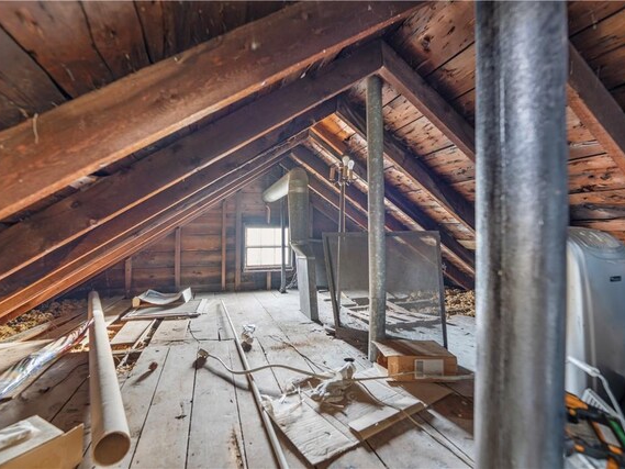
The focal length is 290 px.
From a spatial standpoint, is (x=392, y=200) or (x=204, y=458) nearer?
(x=204, y=458)

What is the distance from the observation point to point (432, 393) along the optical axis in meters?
1.72

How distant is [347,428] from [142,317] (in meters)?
2.91

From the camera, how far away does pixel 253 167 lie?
12.1ft

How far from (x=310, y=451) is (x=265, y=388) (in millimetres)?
612

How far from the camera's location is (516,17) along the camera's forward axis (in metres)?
0.59

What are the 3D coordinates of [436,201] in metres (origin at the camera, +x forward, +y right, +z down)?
(2.96, 1.23, -0.33)

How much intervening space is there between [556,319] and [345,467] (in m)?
1.03

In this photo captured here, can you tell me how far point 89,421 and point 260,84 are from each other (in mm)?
1800

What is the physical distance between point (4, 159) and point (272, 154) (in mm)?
3273

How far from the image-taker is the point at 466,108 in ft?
6.97

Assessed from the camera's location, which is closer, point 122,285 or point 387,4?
point 387,4

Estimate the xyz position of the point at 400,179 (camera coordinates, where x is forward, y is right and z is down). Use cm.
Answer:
(335, 99, -62)

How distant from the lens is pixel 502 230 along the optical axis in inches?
24.2

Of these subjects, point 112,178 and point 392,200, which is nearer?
point 112,178

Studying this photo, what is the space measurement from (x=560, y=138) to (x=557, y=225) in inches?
6.7

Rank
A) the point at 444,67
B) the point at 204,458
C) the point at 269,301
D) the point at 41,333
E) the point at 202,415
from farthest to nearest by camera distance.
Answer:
the point at 269,301 → the point at 41,333 → the point at 444,67 → the point at 202,415 → the point at 204,458

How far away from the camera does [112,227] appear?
165 centimetres

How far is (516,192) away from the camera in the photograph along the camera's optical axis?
593 millimetres

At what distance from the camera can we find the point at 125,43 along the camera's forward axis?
660 mm

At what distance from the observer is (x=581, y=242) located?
4.51 feet

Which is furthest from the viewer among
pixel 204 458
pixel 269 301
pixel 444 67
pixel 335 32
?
pixel 269 301

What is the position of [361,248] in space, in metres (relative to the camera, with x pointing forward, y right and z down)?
(2.89, 0.48, 0.14)
